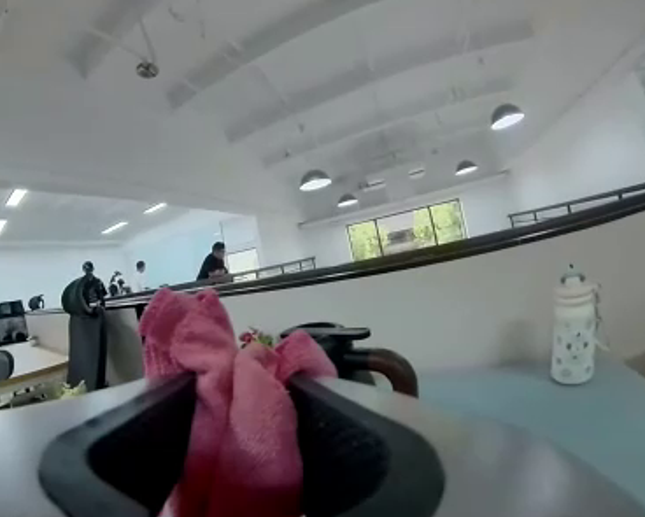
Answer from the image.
Question: When you look at this picture and think about how far things are from the camera, which would you say is nearer, the cloth at pixel x=228, y=414 or the kettle at pixel x=349, y=349?
Answer: The cloth.

Question: When you look at this picture and think about how far things are from the camera, which would you say is nearer, the point at x=349, y=20 or the point at x=158, y=32?
Answer: The point at x=158, y=32.

Question: When you look at this picture and think about how far things are from the camera, which would you say is nearer, the point at x=249, y=88 or the point at x=458, y=246?
Answer: The point at x=458, y=246.

Question: When you look at this picture and think about how far things are from the camera, which would you say is nearer, the point at x=223, y=9 or the point at x=304, y=39?
Answer: The point at x=223, y=9.

Question: How far do you reckon the kettle at pixel x=349, y=349 is from the cloth at pixel x=228, y=414? Round it.
Answer: 0.2 meters.

Question: Calculate the distance from the point at x=223, y=9 to the point at x=458, y=246. Round it.
Answer: 3.1 meters.

